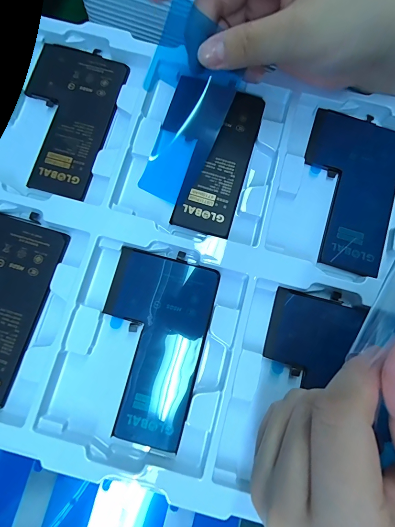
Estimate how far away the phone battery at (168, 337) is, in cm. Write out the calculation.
Opposite edges: (169, 258), (124, 441)
Physical size ~ 11.6 cm
Size in pixels = sqrt((169 - 124)**2 + (441 - 258)**2) = 188 px
Focal length ~ 300 px
Depth = focal length * physical size / size in pixels = 300 * 11.6 / 188 = 18.5 cm
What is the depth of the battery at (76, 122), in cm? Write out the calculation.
Opposite edges: (88, 52), (39, 189)
Physical size ~ 10.2 cm
Size in pixels = sqrt((88 - 39)**2 + (189 - 52)**2) = 145 px
Depth = focal length * physical size / size in pixels = 300 * 10.2 / 145 = 21.1 cm
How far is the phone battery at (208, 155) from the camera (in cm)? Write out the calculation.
Opposite edges: (220, 84), (178, 226)
Physical size ~ 10.2 cm
Size in pixels = sqrt((220 - 178)**2 + (226 - 84)**2) = 148 px
Depth = focal length * physical size / size in pixels = 300 * 10.2 / 148 = 20.7 cm
